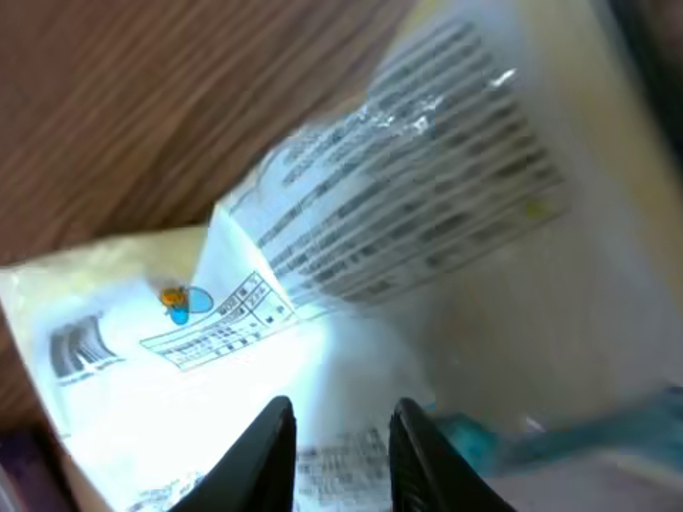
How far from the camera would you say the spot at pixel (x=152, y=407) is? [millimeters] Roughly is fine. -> 146
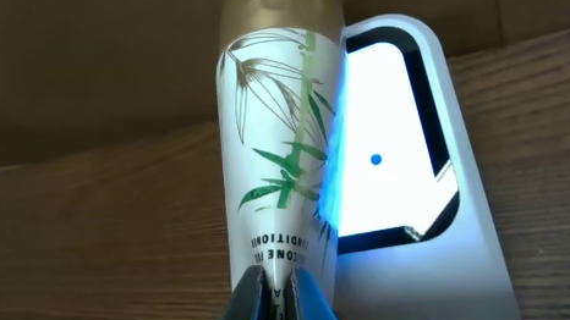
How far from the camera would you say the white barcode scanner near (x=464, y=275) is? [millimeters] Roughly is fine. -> 134
